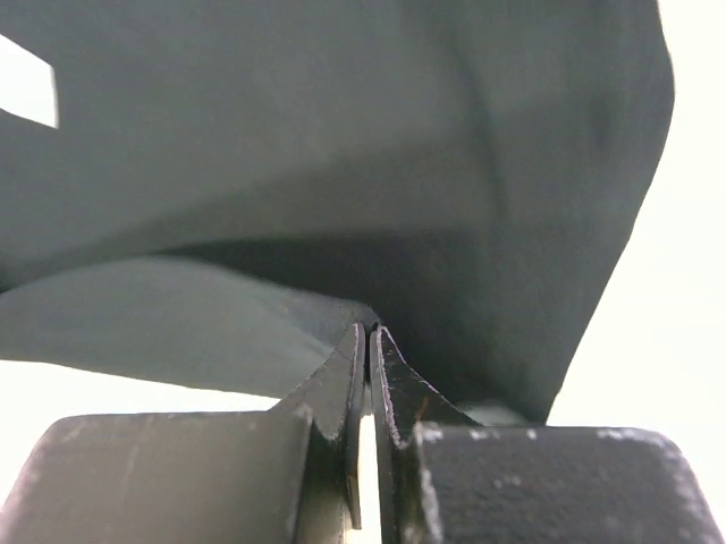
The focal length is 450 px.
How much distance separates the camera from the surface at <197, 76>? 12.3 in
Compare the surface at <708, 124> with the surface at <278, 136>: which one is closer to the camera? the surface at <708, 124>
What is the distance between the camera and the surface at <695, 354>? 10.7 in
